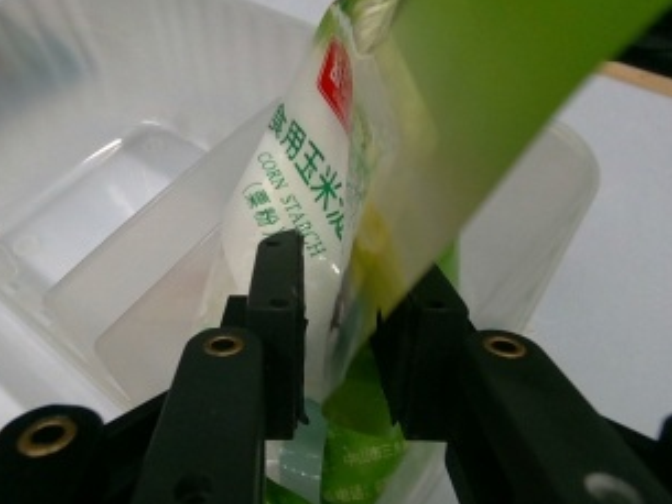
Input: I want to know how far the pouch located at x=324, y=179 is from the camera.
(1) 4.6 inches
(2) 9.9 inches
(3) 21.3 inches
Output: 1
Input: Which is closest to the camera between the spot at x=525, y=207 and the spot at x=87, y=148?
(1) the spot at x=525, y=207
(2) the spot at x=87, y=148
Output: 1
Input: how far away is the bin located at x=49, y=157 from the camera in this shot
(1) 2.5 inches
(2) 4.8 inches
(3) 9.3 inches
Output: 3
